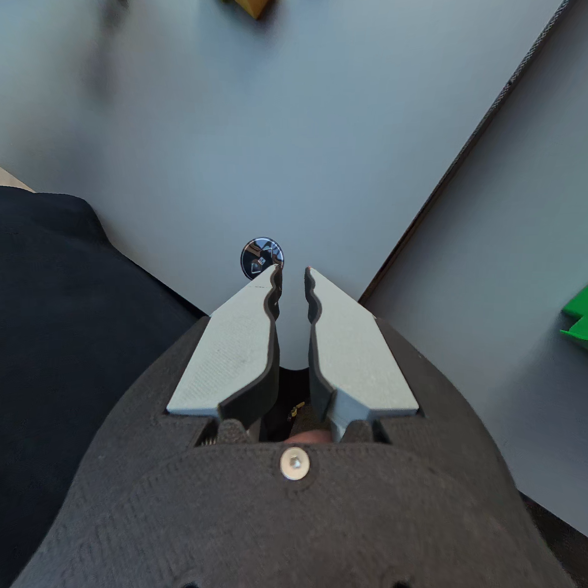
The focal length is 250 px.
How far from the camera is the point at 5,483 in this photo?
0.337 feet

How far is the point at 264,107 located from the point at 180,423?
199 mm

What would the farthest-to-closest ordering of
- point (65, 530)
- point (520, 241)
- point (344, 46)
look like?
point (520, 241) → point (344, 46) → point (65, 530)

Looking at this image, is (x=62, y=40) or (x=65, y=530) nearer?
(x=65, y=530)

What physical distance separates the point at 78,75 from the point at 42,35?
53 mm

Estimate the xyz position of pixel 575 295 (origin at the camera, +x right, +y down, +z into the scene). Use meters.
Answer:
(0.220, 0.002, 0.193)

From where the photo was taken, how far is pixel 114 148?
21.1 centimetres

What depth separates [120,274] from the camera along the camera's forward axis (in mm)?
194

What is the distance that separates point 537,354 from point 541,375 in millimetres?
19

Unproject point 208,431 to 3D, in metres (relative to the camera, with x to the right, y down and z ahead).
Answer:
(-0.021, 0.034, 0.060)

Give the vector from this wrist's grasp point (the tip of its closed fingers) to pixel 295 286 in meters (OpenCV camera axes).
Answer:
(0.002, 0.008, 0.031)

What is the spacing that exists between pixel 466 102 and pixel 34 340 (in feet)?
0.911

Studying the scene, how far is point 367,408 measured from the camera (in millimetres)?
64

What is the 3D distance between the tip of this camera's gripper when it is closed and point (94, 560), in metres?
0.131

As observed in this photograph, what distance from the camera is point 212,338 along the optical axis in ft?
0.280

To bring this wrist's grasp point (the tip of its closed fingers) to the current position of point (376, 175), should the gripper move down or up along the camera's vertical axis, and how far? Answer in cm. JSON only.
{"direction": "up", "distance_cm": 6.3}

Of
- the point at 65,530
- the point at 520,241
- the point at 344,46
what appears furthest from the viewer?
the point at 520,241

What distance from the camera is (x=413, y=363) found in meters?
0.077

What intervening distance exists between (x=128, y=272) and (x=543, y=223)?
33.0 centimetres

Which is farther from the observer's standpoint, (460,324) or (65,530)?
(460,324)

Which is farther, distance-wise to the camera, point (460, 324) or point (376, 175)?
point (460, 324)

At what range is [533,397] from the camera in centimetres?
21.0

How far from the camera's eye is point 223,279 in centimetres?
19.9

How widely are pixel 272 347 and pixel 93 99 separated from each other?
276 mm

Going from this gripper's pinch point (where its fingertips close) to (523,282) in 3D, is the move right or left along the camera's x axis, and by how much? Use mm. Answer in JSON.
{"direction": "right", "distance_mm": 186}

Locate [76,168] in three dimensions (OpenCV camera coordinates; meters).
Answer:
(-0.197, -0.114, 0.223)

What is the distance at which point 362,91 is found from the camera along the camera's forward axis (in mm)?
157
